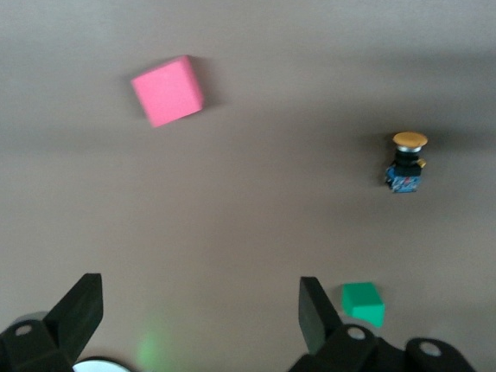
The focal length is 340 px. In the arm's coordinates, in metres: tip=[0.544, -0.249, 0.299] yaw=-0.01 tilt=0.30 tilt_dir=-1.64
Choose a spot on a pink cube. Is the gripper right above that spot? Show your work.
Pink cube: pixel (168, 91)
Going straight down, the gripper lands at: (217, 127)
Error right in the picture ≈ -0.051 m
Error up in the picture ≈ 0.059 m
Picture right, in the arm's axes = (cos(yaw), sin(yaw)) = (cos(-0.01), sin(-0.01)) = (1.000, -0.010)
Picture up, in the arm's axes = (-sin(yaw), cos(yaw)) = (0.010, 1.000)
Move = error right · picture right + error up · picture up = -0.051 · (1.000, -0.010) + 0.059 · (0.010, 1.000) = (-0.050, 0.060) m
New position = tip + move = (0.544, -0.249) + (-0.050, 0.060) = (0.494, -0.189) m
Length of the move = √((-0.050)² + 0.060²) = 0.078 m
Lined up (within 0.02 m)? 0.078 ≥ 0.02, so no
